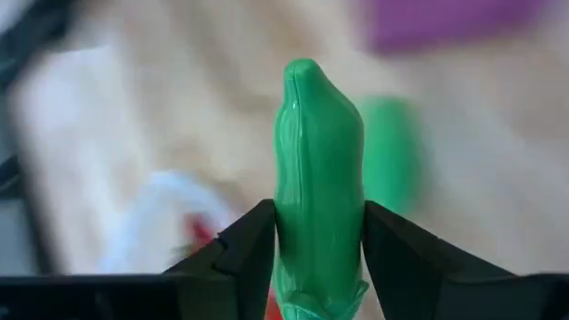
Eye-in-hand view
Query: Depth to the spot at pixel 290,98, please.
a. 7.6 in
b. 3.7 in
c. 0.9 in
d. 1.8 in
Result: b. 3.7 in
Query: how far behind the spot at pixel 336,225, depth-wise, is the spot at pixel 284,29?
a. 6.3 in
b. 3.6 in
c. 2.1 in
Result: a. 6.3 in
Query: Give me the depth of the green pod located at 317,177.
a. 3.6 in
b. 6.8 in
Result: a. 3.6 in
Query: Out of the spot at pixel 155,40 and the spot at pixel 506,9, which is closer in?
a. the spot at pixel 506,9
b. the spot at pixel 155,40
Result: a. the spot at pixel 506,9
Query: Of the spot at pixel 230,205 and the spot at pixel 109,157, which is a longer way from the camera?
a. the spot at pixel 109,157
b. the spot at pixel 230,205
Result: a. the spot at pixel 109,157
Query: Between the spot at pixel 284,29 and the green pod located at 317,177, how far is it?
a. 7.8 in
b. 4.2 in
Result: a. 7.8 in
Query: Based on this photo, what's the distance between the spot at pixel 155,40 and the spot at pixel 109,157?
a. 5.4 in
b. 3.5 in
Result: a. 5.4 in
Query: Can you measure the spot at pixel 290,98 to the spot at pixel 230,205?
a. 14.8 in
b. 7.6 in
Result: b. 7.6 in
